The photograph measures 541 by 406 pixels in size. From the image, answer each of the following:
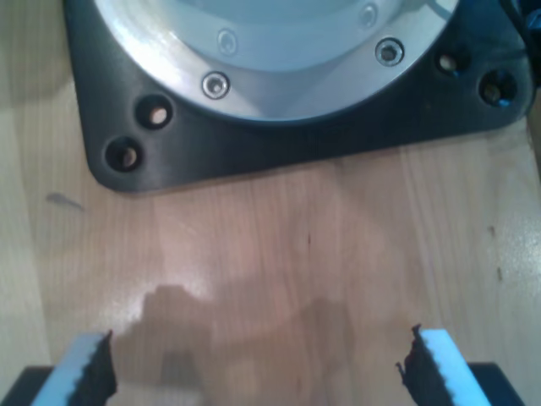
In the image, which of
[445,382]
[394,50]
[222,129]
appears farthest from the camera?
[222,129]

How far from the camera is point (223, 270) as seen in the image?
0.17 metres

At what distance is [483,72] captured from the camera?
168 millimetres

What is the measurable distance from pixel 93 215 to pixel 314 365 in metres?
0.09

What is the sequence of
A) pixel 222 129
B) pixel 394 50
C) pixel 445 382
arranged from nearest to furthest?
pixel 445 382, pixel 394 50, pixel 222 129

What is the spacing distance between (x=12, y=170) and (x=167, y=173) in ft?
0.18

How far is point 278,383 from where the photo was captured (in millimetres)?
171

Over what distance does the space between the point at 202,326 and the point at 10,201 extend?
0.08m

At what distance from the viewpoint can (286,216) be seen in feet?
0.56

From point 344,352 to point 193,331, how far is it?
5.1cm

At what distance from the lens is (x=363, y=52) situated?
127mm

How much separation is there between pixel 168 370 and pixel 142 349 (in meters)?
0.01

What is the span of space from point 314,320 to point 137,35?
0.347ft

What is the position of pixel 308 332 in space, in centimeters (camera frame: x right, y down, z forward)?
(1.2, 4.2, 17.1)

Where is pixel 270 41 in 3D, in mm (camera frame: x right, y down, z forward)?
(0, -36, 112)

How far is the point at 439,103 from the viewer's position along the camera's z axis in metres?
0.17

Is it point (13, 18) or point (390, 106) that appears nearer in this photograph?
point (390, 106)

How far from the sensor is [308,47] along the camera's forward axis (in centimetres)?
11.5

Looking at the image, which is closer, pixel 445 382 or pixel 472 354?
pixel 445 382

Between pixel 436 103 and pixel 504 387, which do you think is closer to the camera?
pixel 504 387

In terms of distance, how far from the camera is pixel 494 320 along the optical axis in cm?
16.9

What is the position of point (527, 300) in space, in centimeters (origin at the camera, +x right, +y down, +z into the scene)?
(8.3, 3.0, 16.9)

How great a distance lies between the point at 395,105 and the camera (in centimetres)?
15.4
